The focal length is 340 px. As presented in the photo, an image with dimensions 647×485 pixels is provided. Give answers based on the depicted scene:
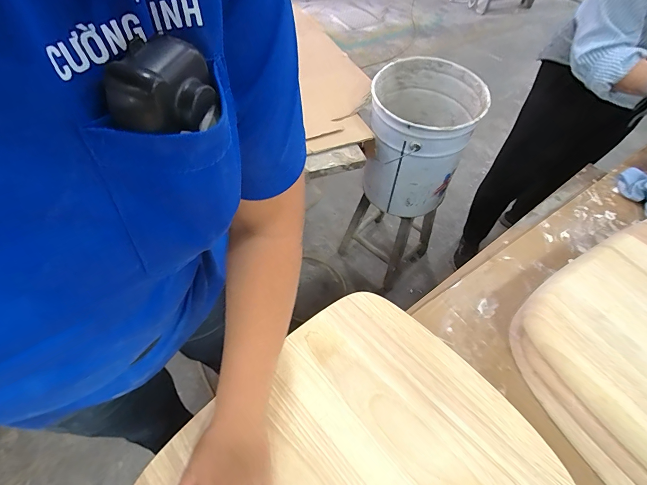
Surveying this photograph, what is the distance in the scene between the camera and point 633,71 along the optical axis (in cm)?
74.8

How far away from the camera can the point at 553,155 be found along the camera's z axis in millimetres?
1153

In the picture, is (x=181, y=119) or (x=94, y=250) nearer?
(x=181, y=119)

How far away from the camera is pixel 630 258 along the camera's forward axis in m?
0.517

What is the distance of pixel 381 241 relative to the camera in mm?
1592

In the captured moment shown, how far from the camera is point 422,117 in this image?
1083mm

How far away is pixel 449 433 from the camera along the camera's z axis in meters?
0.427

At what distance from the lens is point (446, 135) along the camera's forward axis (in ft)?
2.676

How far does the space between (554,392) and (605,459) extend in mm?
83

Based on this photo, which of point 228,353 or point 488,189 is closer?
point 228,353

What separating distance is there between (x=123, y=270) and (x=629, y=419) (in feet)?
1.763

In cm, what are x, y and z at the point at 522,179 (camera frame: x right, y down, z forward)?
(75.3, -23.8, 128.8)

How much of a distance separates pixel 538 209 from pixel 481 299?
0.273m

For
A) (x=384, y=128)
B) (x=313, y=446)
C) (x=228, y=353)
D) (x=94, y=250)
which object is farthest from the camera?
(x=384, y=128)

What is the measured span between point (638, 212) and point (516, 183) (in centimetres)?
65.6

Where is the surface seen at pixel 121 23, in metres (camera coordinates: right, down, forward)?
(-0.084, -0.091, 0.141)

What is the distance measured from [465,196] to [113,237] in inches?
72.03

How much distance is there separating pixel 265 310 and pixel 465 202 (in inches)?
65.04

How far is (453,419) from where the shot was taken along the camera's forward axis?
0.436 m

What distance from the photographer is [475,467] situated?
40.4 centimetres

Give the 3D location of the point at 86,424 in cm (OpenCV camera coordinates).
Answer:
(-35.6, 27.5, 51.1)

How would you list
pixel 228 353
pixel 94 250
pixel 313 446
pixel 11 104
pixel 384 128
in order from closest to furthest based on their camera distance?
pixel 11 104
pixel 94 250
pixel 228 353
pixel 313 446
pixel 384 128

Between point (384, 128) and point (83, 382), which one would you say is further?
point (384, 128)
